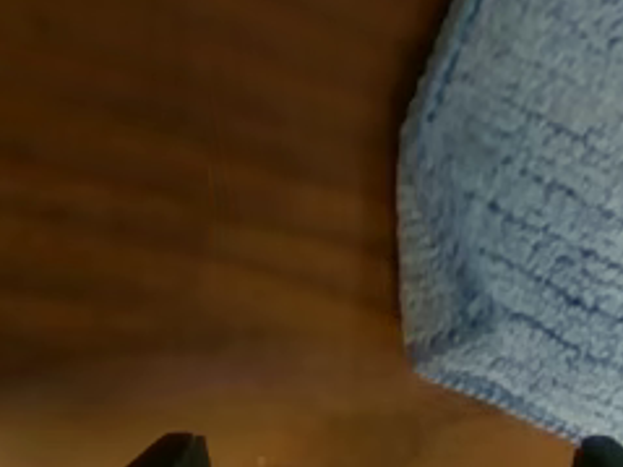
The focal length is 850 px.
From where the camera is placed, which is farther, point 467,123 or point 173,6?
point 467,123

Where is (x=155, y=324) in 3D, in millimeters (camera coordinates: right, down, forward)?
(-22, 13, 122)

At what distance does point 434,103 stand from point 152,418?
6.2 cm

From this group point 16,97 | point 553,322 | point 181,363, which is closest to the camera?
point 16,97

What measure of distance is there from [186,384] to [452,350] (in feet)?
0.14

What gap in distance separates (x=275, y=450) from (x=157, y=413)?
0.068 ft

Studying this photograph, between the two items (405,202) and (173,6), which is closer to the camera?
(173,6)

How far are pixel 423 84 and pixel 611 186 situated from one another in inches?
1.62

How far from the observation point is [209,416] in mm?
131

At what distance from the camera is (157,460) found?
0.09 m

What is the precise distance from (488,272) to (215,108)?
0.06 meters

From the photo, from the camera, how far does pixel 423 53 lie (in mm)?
122

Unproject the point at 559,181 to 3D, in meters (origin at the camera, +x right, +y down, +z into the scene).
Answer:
(0.041, -0.009, 0.137)

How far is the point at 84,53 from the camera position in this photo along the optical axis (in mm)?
106

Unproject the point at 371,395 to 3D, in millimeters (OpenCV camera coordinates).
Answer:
(10, 26, 140)

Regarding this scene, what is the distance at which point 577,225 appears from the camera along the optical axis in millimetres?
142

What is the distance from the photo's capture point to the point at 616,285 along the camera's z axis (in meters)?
0.15

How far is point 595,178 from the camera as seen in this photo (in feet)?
0.46

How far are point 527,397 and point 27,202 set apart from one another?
0.303ft

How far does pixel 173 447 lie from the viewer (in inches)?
3.55

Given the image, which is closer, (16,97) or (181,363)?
(16,97)

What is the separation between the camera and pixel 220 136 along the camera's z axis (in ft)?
0.38

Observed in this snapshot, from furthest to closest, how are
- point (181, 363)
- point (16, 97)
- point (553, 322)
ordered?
point (553, 322)
point (181, 363)
point (16, 97)
